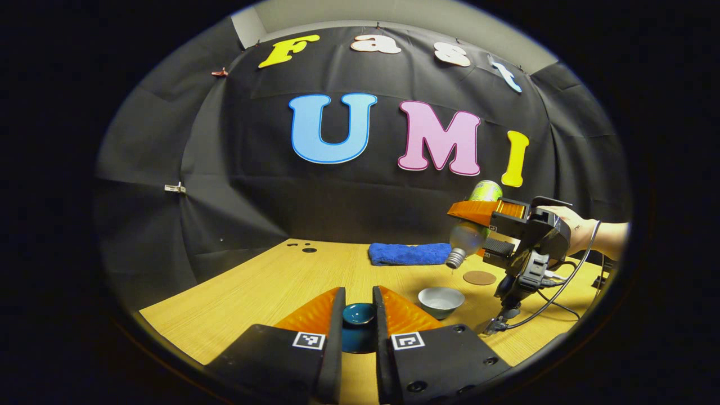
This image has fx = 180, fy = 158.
Estimate how far from the lens the blue cloth at column 409, row 254 is. (Unit: centimeters) Round it. Just the number. 53
What's the z-distance of the dark teacup lid at column 358, row 315 from the camera in centimeters? Round it. Just the number. 10
At what distance from the camera does the coaster at column 480, row 278 appear in centimeters? Round it. Just the number. 36
Find the depth of the desk at column 270, row 292. (Unit: centimeters) Round it. Just the number. 29
What's the camera's distance to pixel column 451, row 84 in centimeters? Round it. Just the number. 57
Estimate, in the real 3D scene, the distance from the dark teacup lid at column 358, row 315 to the coaster at column 480, row 278. (Unit: centimeters) Round it. Just the number. 43
Measure the straight-line distance from pixel column 376, row 248 to pixel column 451, row 84. (Unit: centimeters) Round it. Just the number. 89
